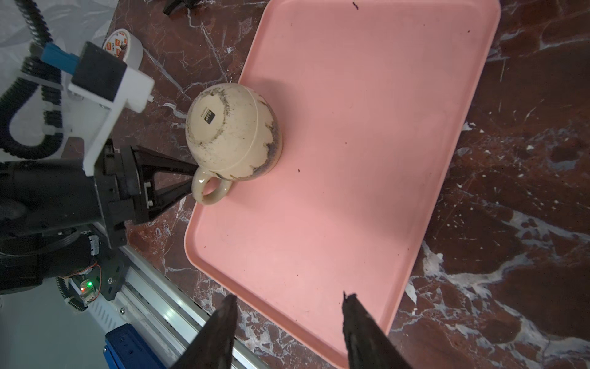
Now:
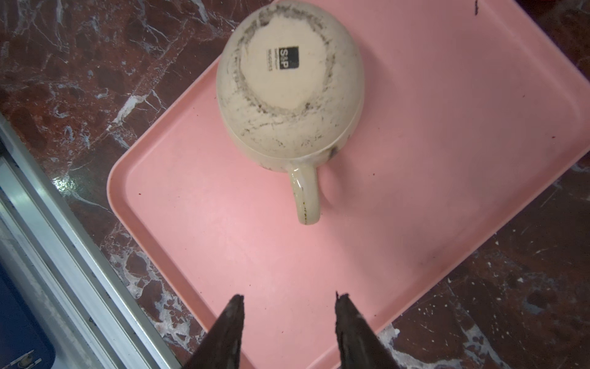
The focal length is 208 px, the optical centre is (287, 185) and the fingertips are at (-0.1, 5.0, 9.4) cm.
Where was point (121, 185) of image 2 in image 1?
[193, 246]
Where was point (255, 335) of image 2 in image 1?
[321, 317]
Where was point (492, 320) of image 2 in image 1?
[530, 198]
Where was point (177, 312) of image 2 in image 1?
[256, 325]
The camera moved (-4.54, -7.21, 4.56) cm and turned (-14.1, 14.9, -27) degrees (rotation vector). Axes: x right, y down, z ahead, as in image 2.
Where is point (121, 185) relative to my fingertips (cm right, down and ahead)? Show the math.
Same point in image 1: (193, 246)
Lens distortion: small, but non-square pixels can throw off triangulation
Depth by eye ~ 20.9 cm
Right of the camera = (x - centre x) * depth / focal length = (121 - 287) * 20.9 / 208 = -16.7 cm
Down from the camera = (y - centre y) * depth / focal length = (185 - 185) * 20.9 / 208 = 0.0 cm
From the fingertips = (right, down, depth) - fingertips = (-16.7, 0.0, 20.9) - (-0.1, 5.0, 9.4) = (-16.6, -5.0, 11.5) cm
Would the fingertips close on that exact spot? no
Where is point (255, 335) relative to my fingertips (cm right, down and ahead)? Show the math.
Same point in image 1: (321, 317)
Lens distortion: small
Corrected for the turn = (321, 317) rotated by (14.1, -14.9, 27) degrees = (221, 246)
Parallax in y = 246 - 335 = -89 px
Pixels from centre = 246 - 185 = 61 px
Depth = (focal length * move down - pixels from centre * move ahead) / parallax = (208 * (-7.21) - 61 * 4.56) / (-89) = (-1499.68 - 278.16) / (-89) = -1777.84 / (-89) = 20.0 cm
Right of the camera ~ -3.1 cm
Down from the camera ~ 13.5 cm
From the fingertips = (right, down, depth) - fingertips = (-3.1, 13.5, 20.0) - (-0.1, 5.0, 9.4) = (-3.0, 8.5, 10.6) cm
Would the fingertips close on that exact spot? no
